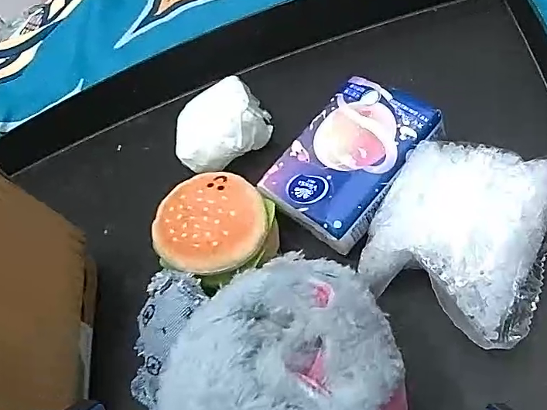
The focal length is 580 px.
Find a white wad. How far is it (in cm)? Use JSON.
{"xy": [221, 124], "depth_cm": 27.2}
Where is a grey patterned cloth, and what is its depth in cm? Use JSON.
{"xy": [163, 314], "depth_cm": 23.8}
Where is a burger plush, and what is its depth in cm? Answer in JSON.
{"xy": [213, 225], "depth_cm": 24.2}
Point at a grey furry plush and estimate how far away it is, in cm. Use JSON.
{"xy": [283, 384], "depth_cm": 14.6}
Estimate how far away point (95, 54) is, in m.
0.415
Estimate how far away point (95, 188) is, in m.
0.336
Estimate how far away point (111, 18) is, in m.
0.429
